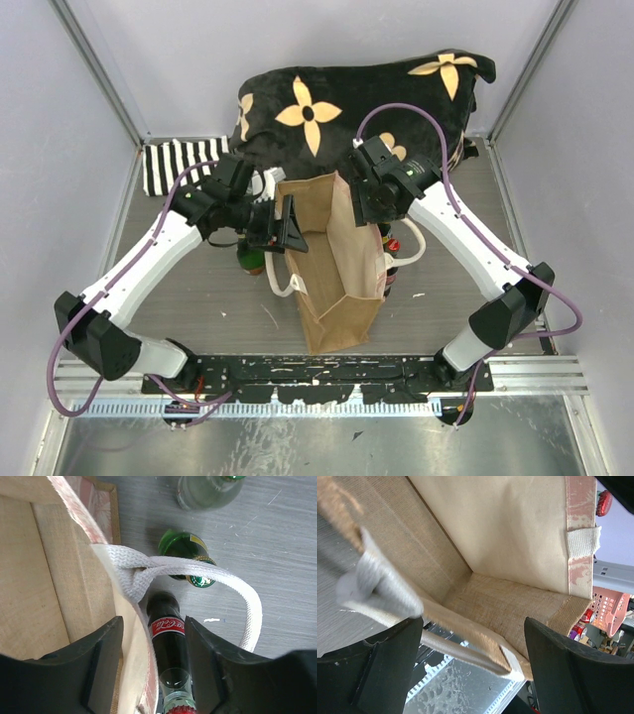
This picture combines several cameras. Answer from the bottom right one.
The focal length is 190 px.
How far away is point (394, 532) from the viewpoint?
31.0 centimetres

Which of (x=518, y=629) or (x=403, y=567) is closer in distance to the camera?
(x=518, y=629)

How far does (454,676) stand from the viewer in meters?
0.520

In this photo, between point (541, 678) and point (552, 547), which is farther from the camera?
point (552, 547)

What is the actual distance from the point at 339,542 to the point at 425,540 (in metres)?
0.131

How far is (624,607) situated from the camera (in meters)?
0.954

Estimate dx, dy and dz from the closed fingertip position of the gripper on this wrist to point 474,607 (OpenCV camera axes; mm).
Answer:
(0, 4, 206)

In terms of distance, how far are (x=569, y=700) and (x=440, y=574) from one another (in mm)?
344

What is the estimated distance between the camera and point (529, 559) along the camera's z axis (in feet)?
0.886

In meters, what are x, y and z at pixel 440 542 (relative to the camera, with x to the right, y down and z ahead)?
(-0.068, -0.101, 0.370)

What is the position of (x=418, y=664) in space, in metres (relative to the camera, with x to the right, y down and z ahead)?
(-0.125, 0.149, 0.424)

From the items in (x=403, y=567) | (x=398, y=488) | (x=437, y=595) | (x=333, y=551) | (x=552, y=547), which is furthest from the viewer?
(x=437, y=595)

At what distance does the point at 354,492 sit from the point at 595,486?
0.290 meters

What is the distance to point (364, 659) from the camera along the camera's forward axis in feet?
0.229

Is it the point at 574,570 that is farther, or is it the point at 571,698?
the point at 574,570

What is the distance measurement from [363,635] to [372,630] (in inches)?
0.63

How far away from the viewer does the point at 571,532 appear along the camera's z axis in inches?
8.20

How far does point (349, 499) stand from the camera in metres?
0.260

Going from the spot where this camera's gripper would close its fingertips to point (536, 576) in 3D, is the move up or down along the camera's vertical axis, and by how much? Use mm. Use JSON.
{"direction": "up", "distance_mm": 45}

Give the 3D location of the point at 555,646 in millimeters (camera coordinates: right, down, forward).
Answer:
(37, 24, 90)

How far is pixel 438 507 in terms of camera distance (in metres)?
0.312

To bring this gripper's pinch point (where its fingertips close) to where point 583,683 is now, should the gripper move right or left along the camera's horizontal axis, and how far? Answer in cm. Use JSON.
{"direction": "right", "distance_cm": 4.0}

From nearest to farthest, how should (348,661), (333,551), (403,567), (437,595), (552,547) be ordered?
(348,661) → (552,547) → (333,551) → (403,567) → (437,595)

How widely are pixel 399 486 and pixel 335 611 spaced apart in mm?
213

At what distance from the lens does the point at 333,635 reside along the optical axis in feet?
0.979

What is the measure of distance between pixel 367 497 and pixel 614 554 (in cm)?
78.0

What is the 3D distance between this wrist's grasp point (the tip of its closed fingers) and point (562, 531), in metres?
0.146
